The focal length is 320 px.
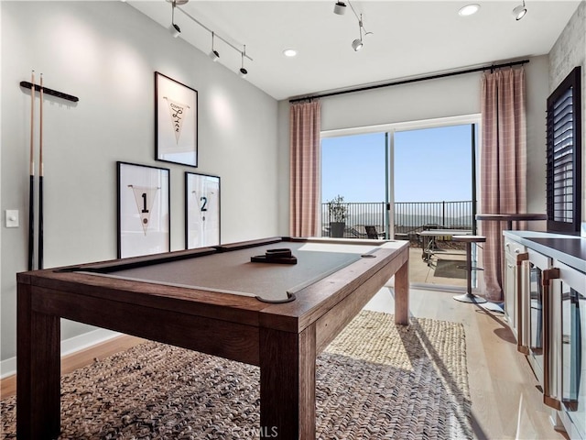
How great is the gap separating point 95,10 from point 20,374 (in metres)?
2.64

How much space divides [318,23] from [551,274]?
2.78 metres

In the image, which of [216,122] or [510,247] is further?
[216,122]

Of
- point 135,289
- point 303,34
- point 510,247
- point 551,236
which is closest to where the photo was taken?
point 135,289

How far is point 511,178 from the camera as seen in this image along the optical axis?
12.2 feet

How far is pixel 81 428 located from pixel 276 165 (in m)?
4.20

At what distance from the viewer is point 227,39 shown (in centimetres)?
337

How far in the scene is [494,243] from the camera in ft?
12.6

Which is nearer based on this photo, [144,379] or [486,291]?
[144,379]

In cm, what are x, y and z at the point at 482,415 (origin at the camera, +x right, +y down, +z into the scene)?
(95, 98, 162)

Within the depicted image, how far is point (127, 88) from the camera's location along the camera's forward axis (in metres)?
2.82

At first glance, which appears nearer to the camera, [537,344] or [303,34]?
[537,344]

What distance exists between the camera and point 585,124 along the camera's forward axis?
2617 mm

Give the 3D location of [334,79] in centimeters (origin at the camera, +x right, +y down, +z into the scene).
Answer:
(56, -189, 434)

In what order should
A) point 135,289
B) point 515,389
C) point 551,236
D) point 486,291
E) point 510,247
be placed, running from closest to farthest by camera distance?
1. point 135,289
2. point 515,389
3. point 551,236
4. point 510,247
5. point 486,291

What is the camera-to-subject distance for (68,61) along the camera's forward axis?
2400mm

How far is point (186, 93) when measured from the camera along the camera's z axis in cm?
342

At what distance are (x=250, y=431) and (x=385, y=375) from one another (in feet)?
3.07

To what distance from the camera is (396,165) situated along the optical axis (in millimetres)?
4660

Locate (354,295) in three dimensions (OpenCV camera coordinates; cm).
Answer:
(25, 30, 130)

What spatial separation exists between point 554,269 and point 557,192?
2.22 metres

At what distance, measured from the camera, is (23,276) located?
4.49 feet

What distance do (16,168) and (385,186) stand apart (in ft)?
13.5
